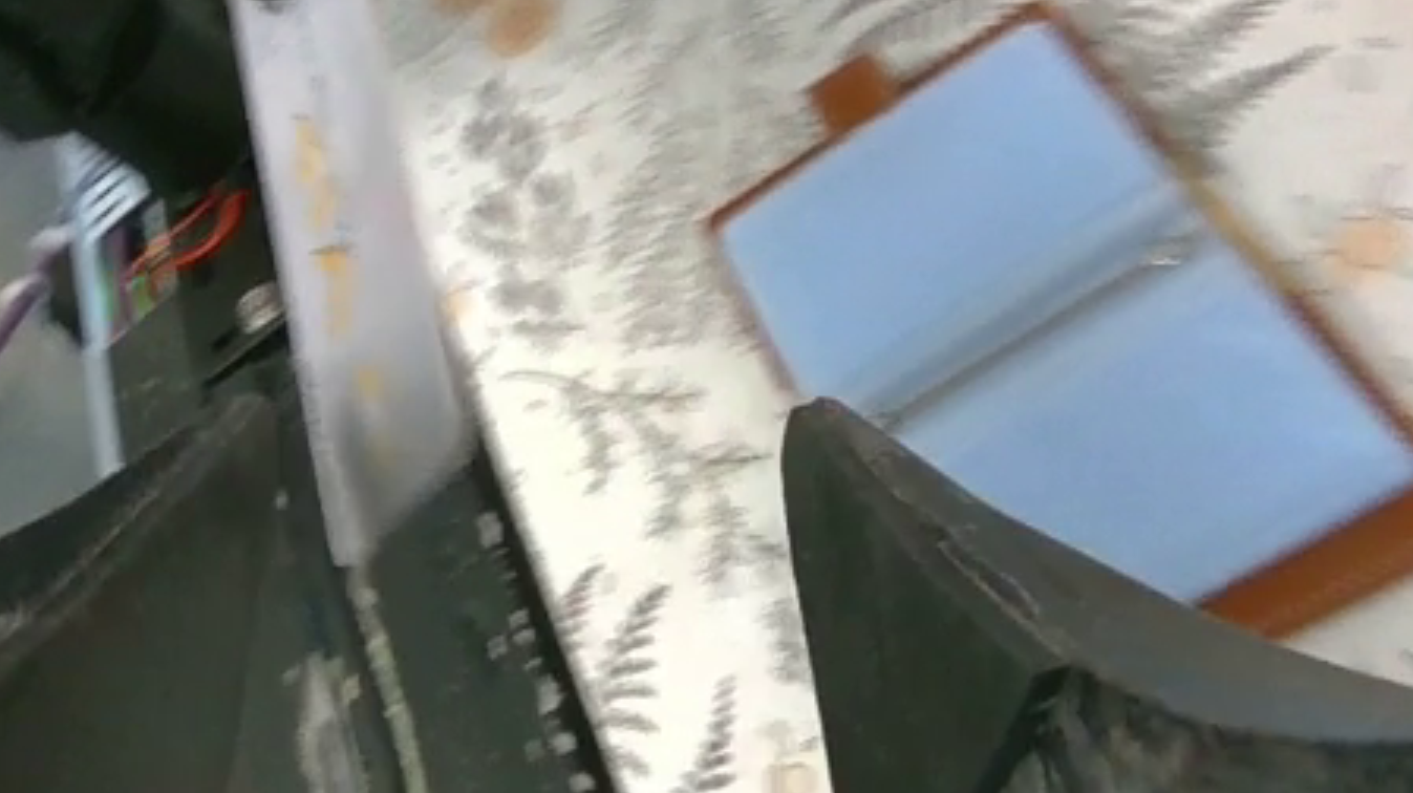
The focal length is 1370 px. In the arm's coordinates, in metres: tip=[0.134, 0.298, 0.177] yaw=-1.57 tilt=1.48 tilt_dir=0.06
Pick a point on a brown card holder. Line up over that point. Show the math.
Brown card holder: pixel (1332, 574)
Spot straight below the gripper: (1005, 754)
Offset right in the image ≈ 0.066 m
Offset up in the image ≈ 0.021 m
Image right, in the arm's axes = (cos(yaw), sin(yaw)) = (cos(-1.57), sin(-1.57)) = (0.001, -1.000)
Image up, in the arm's axes = (-sin(yaw), cos(yaw)) = (1.000, 0.001)
Move = offset right × image right + offset up × image up = 0.066 × (0.001, -1.000) + 0.021 × (1.000, 0.001) = (0.021, -0.066) m
Goal = tip + move = (0.134, 0.298) + (0.021, -0.066) = (0.155, 0.232) m
Distance to move = √(0.021² + (-0.066)²) = 0.069 m
Lined up before the move (within 0.02 m)? 0.069 ≥ 0.02, so no
